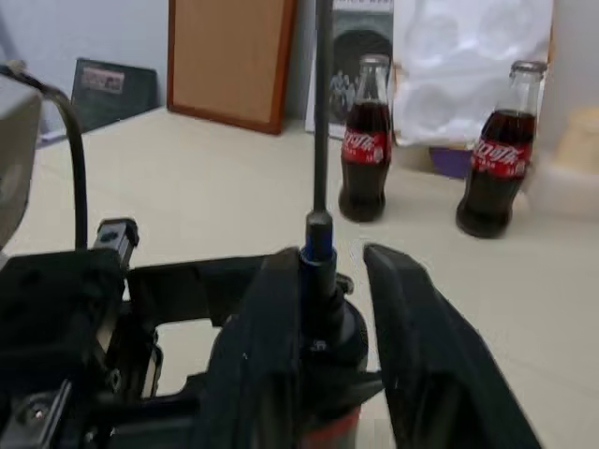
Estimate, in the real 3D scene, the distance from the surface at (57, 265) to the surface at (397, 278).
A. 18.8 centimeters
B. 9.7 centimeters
B
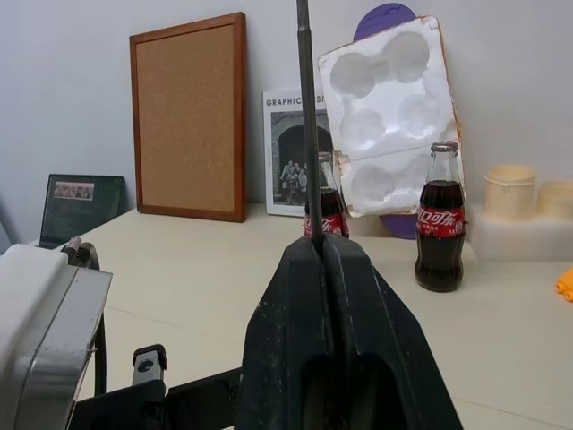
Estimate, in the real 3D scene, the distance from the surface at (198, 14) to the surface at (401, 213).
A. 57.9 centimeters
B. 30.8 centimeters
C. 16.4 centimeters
A
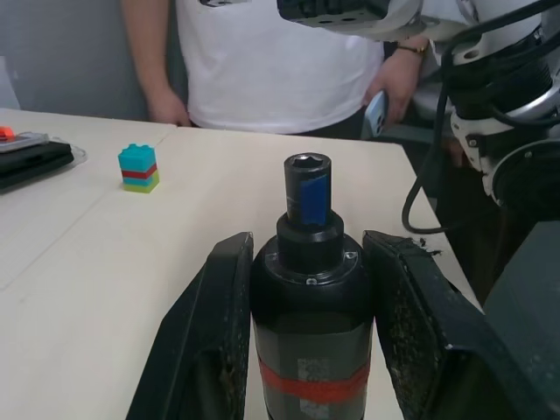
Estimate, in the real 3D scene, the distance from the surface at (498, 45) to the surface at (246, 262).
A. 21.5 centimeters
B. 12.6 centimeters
A
